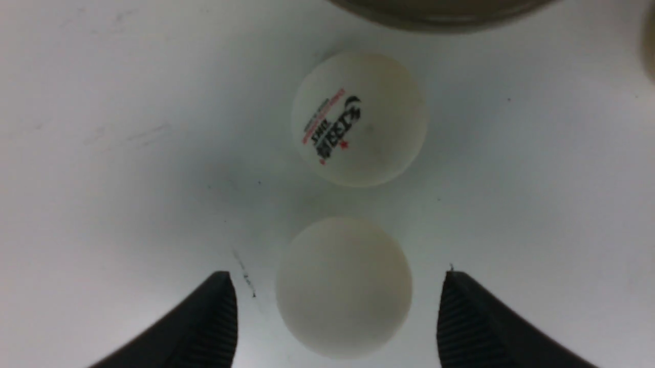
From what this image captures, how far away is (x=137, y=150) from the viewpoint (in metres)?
0.152

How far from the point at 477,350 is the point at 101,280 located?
0.384 feet

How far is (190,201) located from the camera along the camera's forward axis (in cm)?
15.4

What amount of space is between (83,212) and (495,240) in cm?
14.0

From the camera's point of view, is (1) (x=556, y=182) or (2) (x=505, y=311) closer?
(2) (x=505, y=311)

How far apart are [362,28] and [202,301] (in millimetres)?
111

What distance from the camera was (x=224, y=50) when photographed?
15.8 cm

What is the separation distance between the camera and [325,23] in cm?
16.2

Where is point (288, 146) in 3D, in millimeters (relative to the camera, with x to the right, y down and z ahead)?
(-14, -15, 158)

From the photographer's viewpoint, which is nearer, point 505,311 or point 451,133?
point 505,311

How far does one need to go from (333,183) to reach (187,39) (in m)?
0.069

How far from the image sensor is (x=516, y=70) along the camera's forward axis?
0.170m

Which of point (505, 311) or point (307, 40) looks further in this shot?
point (307, 40)

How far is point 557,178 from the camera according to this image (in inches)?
6.72

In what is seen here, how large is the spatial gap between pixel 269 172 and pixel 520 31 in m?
0.105

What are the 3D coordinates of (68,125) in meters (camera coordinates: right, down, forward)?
(-0.084, -0.021, 0.150)

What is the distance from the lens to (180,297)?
0.499 ft

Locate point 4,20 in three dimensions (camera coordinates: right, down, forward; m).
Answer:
(-0.105, -0.055, 0.149)

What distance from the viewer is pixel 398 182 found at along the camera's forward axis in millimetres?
162

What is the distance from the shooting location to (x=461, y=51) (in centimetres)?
16.7

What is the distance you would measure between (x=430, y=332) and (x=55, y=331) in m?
0.123
